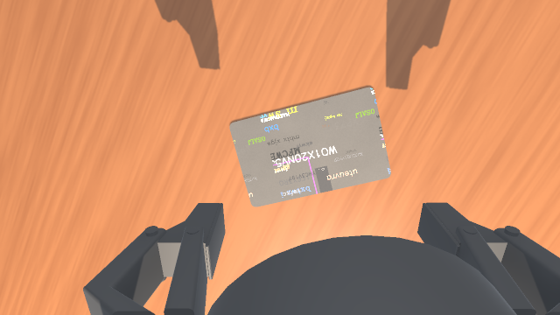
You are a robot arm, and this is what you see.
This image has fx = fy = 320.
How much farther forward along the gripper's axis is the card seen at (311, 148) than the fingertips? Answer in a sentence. Measured along the approach axis, the fingertips are short of the card seen at (311, 148) by 5.5 centimeters.
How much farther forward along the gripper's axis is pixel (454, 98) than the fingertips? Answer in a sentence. Measured along the approach axis, the fingertips are short of pixel (454, 98) by 5.6 centimeters.
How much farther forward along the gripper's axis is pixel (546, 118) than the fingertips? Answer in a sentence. Measured along the approach axis, the fingertips are short of pixel (546, 118) by 4.9 centimeters.
